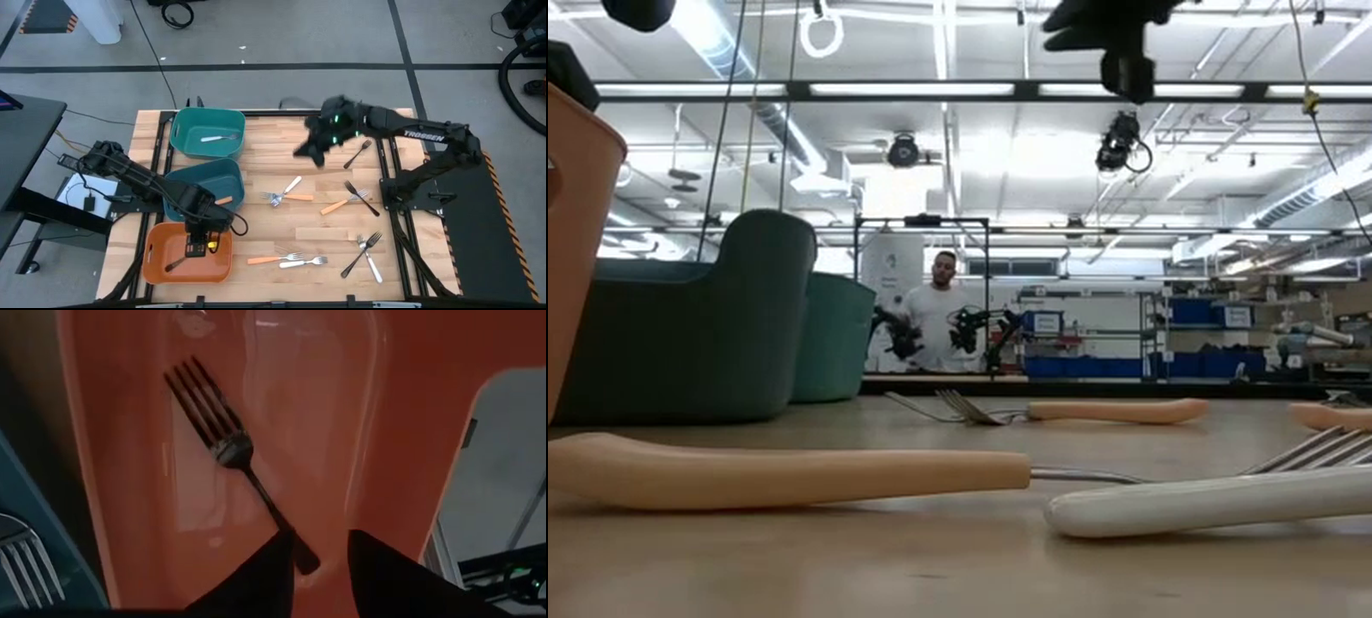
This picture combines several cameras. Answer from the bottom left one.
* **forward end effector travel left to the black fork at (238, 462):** 0.13 m
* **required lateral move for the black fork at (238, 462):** left
